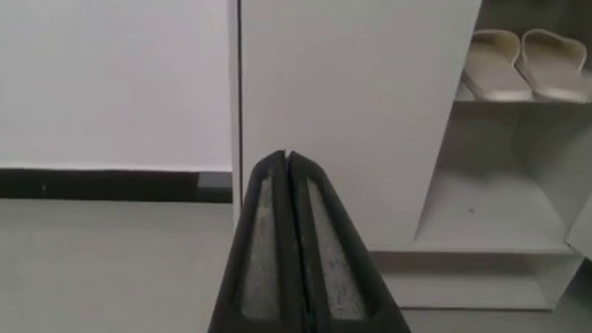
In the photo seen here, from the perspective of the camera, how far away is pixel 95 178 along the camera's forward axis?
0.906 m

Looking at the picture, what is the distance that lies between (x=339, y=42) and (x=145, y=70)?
41.1 cm

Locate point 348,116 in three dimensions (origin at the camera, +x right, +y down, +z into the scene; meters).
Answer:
(0.058, -0.056, 0.569)

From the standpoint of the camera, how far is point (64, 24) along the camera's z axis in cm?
75.0

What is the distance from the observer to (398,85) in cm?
55.3

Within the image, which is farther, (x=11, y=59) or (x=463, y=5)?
(x=11, y=59)

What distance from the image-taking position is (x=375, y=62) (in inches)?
21.02

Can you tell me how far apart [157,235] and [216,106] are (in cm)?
25.9

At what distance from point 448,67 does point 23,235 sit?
76.1 cm

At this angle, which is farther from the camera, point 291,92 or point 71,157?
point 71,157

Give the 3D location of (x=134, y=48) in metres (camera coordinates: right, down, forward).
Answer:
(-0.260, -0.189, 0.781)

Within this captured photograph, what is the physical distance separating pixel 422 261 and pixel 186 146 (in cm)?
46.2

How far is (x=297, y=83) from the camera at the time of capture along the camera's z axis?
535 millimetres

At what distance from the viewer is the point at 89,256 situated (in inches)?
32.49

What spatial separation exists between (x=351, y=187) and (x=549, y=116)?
392 mm

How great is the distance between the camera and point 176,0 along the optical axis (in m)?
0.744

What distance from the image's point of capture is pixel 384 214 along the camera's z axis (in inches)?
26.22

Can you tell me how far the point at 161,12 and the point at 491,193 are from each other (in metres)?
0.595

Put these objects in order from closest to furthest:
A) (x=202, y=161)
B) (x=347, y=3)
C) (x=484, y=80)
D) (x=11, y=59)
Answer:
(x=347, y=3) → (x=484, y=80) → (x=11, y=59) → (x=202, y=161)

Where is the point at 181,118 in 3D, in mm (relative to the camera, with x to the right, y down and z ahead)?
(-203, -85, 861)

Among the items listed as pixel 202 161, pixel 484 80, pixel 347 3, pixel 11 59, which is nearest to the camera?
pixel 347 3

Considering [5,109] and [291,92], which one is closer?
[291,92]

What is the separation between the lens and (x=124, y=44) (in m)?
0.776
